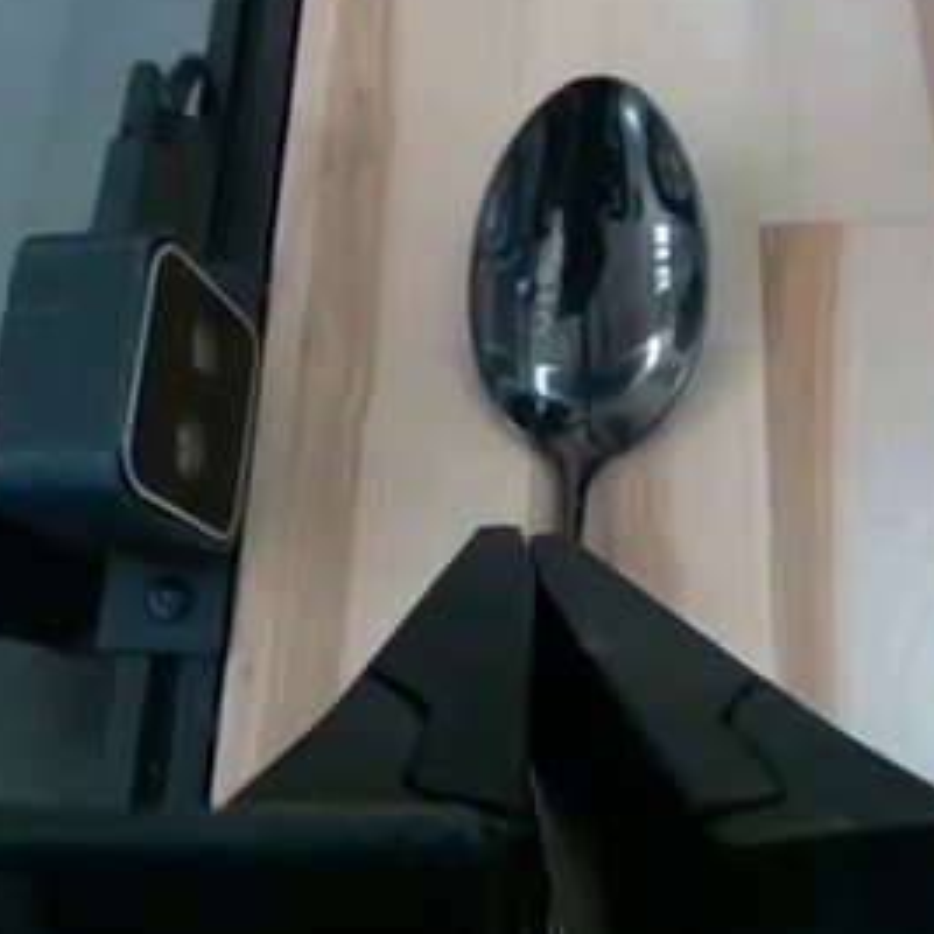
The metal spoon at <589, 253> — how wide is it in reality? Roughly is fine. Around 4 centimetres
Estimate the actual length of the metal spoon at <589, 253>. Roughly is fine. Around 7 centimetres
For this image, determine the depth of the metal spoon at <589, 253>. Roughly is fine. Around 20 centimetres
